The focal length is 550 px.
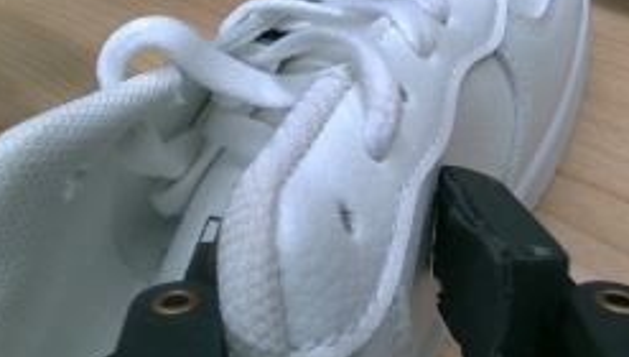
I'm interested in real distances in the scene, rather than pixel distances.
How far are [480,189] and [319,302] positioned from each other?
3.4 cm

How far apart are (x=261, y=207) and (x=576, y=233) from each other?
0.117 meters

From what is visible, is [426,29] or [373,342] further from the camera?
[426,29]

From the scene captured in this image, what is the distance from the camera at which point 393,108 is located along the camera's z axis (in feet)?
0.297

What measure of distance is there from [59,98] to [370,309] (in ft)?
0.726

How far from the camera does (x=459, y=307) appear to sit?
8.4 centimetres

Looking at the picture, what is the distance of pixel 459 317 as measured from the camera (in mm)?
83

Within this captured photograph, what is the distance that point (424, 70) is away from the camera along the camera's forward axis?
9.9 centimetres

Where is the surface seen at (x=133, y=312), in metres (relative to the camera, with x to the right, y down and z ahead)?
(-0.023, 0.017, 0.069)

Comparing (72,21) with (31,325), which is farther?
(72,21)

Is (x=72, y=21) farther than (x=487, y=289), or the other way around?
(x=72, y=21)

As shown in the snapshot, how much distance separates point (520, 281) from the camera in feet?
0.232

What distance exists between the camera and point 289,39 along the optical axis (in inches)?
4.41

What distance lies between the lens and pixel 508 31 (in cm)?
12.1

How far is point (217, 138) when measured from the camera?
4.18 inches

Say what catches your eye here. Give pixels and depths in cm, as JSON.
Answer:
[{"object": "side wall", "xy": [352, 223], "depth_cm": 8.2}]

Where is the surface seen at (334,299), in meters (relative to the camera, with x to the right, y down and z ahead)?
(0.003, 0.016, 0.075)

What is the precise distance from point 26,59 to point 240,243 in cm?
25.2
